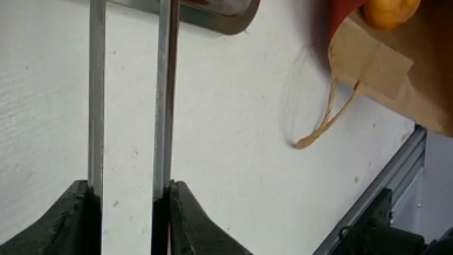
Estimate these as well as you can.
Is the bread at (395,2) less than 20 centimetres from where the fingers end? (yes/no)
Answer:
no
